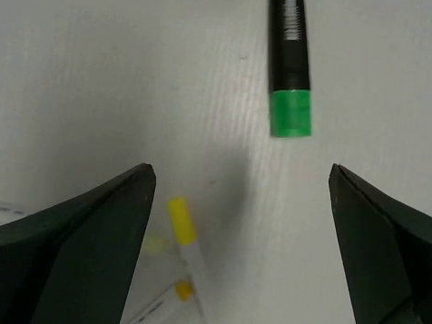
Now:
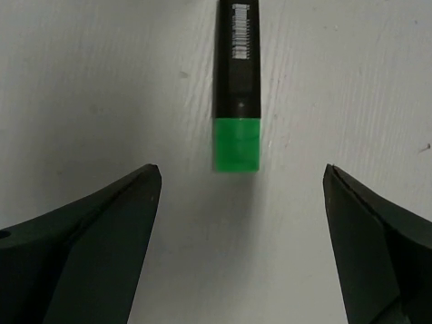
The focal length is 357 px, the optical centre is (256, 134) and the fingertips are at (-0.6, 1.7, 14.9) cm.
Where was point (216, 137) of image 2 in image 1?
[273, 108]
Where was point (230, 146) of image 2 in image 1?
[285, 115]
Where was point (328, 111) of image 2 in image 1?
[367, 84]
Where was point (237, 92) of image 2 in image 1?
[290, 67]
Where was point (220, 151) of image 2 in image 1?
[277, 119]
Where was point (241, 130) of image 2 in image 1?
[294, 100]
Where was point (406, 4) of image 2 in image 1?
out of view
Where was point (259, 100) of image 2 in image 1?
[307, 75]
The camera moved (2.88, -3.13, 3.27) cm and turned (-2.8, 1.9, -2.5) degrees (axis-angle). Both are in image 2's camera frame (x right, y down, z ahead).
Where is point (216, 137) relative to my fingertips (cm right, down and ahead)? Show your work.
Same point in image 1: (273, 108)
Lens distortion: small
Without the rotation = (273, 108) rotated by (2.8, -1.9, 2.5) degrees = (263, 91)
Shift in x = 263 - 216 = 47 px
Pixels from centre = 263 - 256 = 7 px
Depth = (focal length × move right - pixels from centre × move ahead) / shift = (357 × 2.88 - 7 × 3.27) / 47 = (1028.16 - 22.89) / 47 = 1005.27 / 47 = 21.4 cm
Right of the camera = (x - centre x) × depth / focal length = (216 - 256) × 21.4 / 357 = -2.4 cm
Down from the camera = (y - centre y) × depth / focal length = (137 - 134) × 21.4 / 357 = 0.2 cm
From the fingertips = (right, down, depth) - fingertips = (-2.4, 0.2, 21.4) - (-0.6, 1.7, 14.9) = (-1.8, -1.5, 6.5) cm
Would the fingertips close on that exact spot? no
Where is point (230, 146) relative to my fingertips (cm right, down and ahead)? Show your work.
Same point in image 1: (285, 115)
Lens distortion: small
Without the rotation = (285, 115) rotated by (2.8, -1.9, 2.5) degrees = (274, 99)
Shift in y = 99 - 146 = -47 px
Pixels from centre = 99 - 134 = -35 px
Depth = (focal length × move down - pixels from centre × move ahead) / shift = (357 × (-3.13) - (-35) × 3.27) / (-47) = (-1117.41 - (-114.45)) / (-47) = -1002.96 / (-47) = 21.3 cm
Right of the camera = (x - centre x) × depth / focal length = (230 - 256) × 21.3 / 357 = -1.6 cm
Down from the camera = (y - centre y) × depth / focal length = (146 - 134) × 21.3 / 357 = 0.7 cm
From the fingertips = (right, down, depth) - fingertips = (-1.6, 0.7, 21.3) - (-0.6, 1.7, 14.9) = (-1.0, -1.0, 6.4) cm
Would the fingertips close on that exact spot? no
